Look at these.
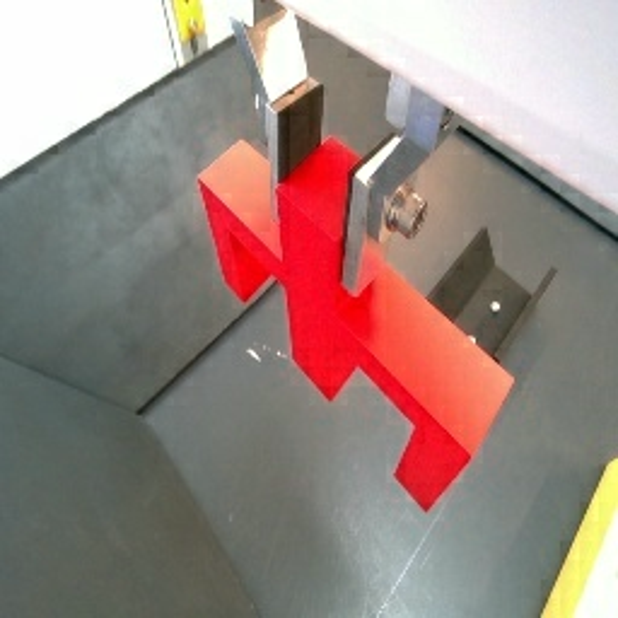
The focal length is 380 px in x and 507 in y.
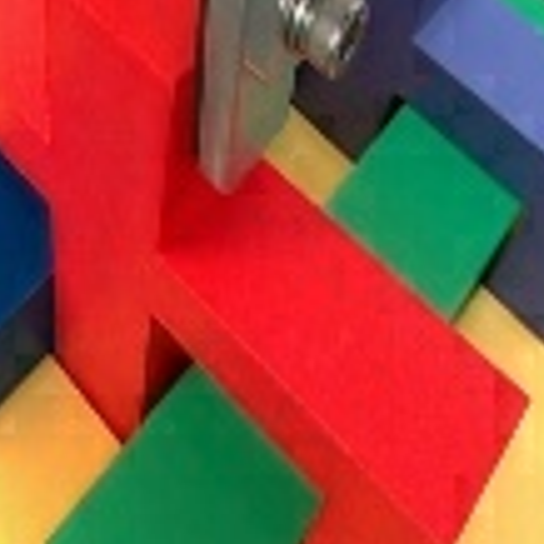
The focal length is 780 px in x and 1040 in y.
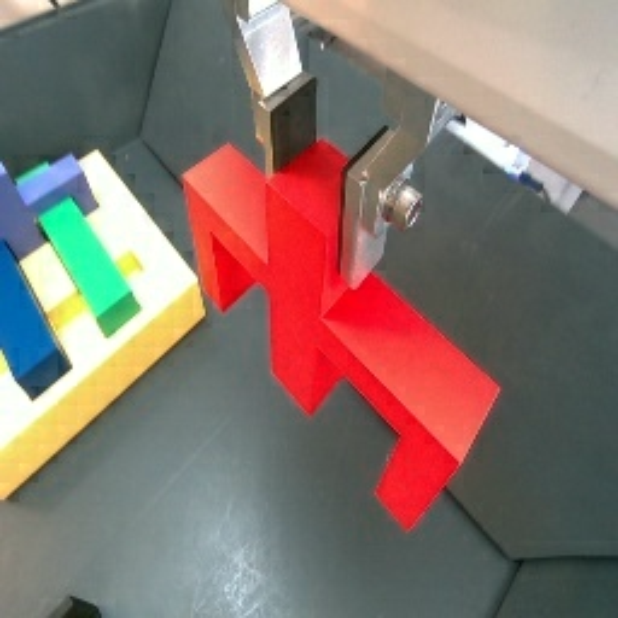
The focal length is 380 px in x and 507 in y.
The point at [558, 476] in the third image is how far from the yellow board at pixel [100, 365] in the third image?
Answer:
41.1 cm
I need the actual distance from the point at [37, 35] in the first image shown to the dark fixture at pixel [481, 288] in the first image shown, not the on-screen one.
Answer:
85.6 cm
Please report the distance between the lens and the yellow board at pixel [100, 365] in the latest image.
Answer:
35.5 cm
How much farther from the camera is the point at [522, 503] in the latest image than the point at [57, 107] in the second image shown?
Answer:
17.4 cm
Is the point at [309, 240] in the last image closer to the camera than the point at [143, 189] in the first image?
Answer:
Yes
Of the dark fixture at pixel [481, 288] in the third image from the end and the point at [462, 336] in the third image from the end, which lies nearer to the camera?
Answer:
The point at [462, 336] in the third image from the end
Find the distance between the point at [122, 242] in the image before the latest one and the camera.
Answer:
15.5 cm
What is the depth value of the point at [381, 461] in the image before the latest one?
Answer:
13.9 cm
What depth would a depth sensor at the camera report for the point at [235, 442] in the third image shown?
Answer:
37.8 cm
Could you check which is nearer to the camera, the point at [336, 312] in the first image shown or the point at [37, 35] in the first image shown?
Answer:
The point at [336, 312] in the first image shown
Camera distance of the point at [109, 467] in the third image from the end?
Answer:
32.1 cm
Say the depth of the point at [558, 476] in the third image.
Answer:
30.8 cm
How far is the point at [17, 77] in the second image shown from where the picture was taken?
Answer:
16.3 cm
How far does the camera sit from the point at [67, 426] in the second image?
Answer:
19.4 cm
